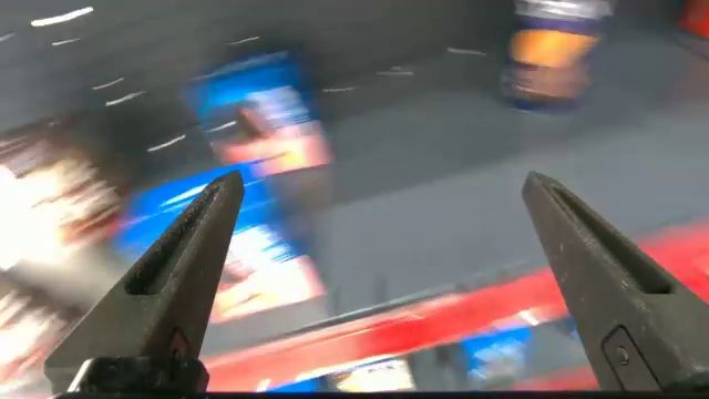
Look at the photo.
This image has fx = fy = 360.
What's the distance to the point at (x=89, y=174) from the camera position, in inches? 15.6 inches
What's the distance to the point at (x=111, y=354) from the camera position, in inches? 2.5 inches
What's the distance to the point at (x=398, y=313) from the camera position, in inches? 12.4 inches
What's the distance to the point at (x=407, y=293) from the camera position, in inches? 12.8 inches
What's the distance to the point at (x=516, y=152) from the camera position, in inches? 15.7 inches
